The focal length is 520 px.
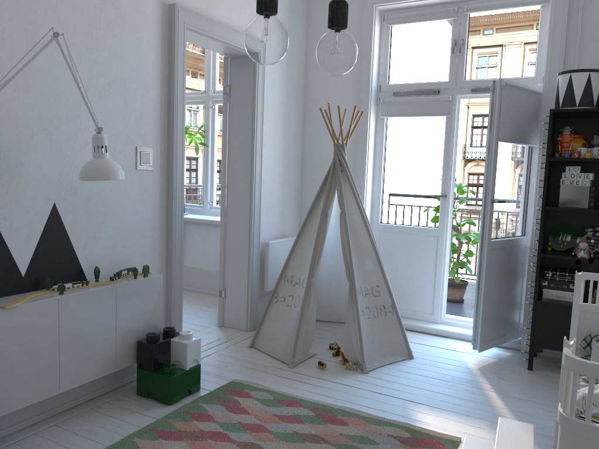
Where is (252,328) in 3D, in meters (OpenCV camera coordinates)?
(-0.36, 0.77, 4.00)

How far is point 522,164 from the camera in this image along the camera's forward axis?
11.9 ft

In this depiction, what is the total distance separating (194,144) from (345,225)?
2.71 m

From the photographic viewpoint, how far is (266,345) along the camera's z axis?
11.7 feet

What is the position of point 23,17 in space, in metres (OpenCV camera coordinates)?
(-1.21, -0.92, 2.27)

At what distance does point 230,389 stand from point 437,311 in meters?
1.99

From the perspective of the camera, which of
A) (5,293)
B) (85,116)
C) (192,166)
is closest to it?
(5,293)

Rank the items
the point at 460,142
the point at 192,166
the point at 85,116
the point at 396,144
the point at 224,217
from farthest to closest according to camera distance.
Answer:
1. the point at 460,142
2. the point at 192,166
3. the point at 396,144
4. the point at 224,217
5. the point at 85,116

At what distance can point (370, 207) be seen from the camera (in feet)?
14.3

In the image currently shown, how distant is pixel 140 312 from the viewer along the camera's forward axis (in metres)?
2.78

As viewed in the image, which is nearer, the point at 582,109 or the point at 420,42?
the point at 582,109

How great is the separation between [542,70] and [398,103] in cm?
106

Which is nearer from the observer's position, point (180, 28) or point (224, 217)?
point (180, 28)

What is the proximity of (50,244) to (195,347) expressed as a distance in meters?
0.91

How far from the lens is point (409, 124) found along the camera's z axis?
4.20 metres

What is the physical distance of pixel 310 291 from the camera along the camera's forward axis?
3412mm

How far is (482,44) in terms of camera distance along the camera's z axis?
12.7 ft

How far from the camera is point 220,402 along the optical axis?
2718 mm

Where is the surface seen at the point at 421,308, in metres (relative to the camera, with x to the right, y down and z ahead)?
(1.00, 0.66, 4.25)

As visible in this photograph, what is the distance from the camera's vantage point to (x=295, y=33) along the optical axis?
4.27m

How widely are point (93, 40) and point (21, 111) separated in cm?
55

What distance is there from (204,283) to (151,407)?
2557 mm

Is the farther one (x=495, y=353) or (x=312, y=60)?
(x=312, y=60)
